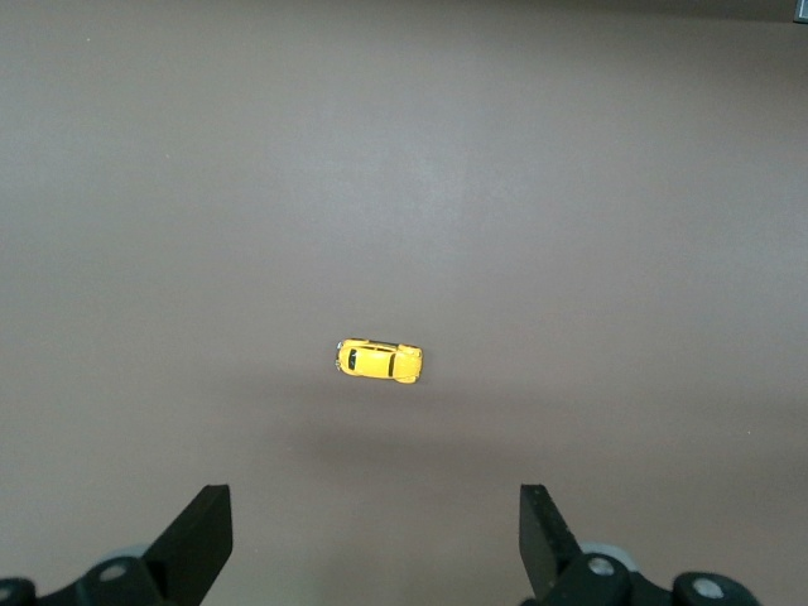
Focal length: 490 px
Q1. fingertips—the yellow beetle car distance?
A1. 0.446 m

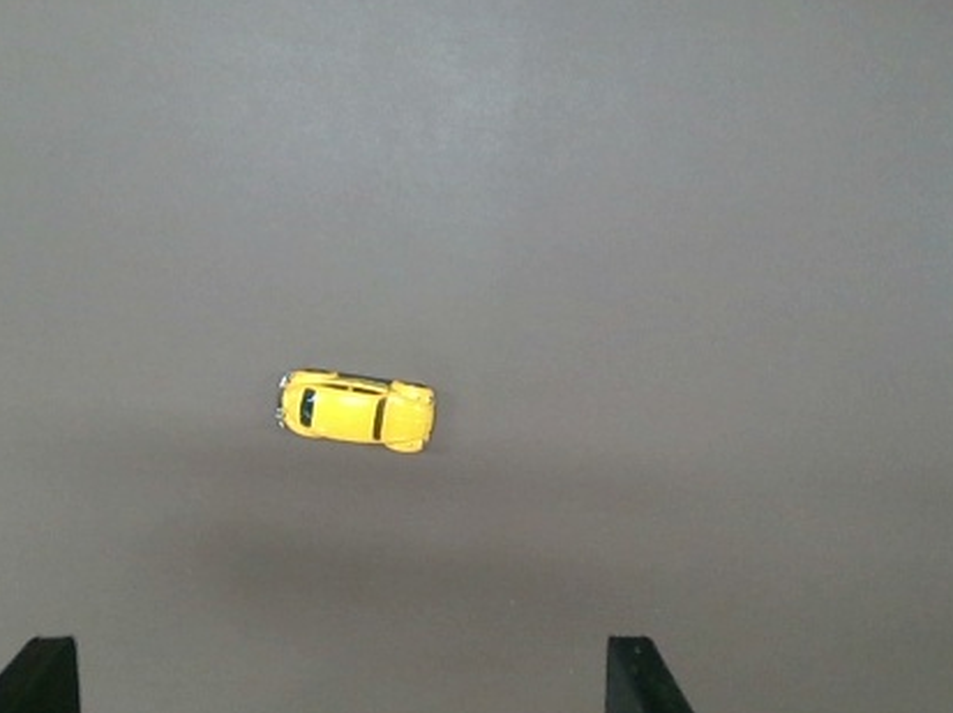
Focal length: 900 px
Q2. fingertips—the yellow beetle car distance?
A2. 0.443 m

